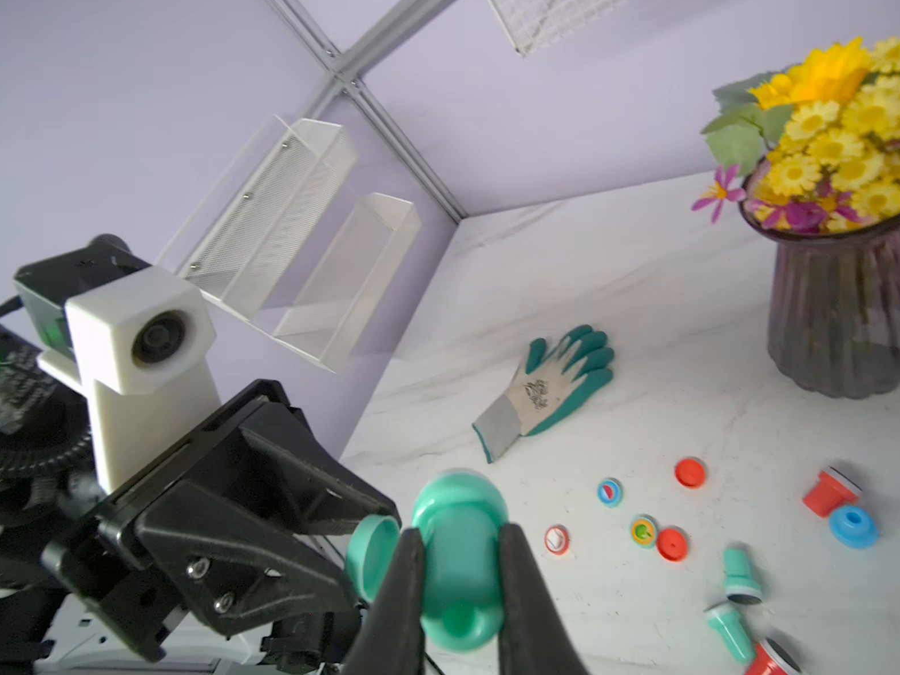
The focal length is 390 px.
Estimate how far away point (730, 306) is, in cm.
45.1
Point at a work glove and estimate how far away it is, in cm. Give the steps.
Location: (558, 377)
Edge pixels: (473, 427), (606, 343)
Apparent size = √((606 − 473)² + (427 − 343)²) = 157 px
Real size ≈ 22.4 cm
Distance from the camera = focal length × real size ÷ apparent size = 390 × 22.4 ÷ 157 = 55.6 cm
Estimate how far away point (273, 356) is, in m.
0.72
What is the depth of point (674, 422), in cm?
42.7
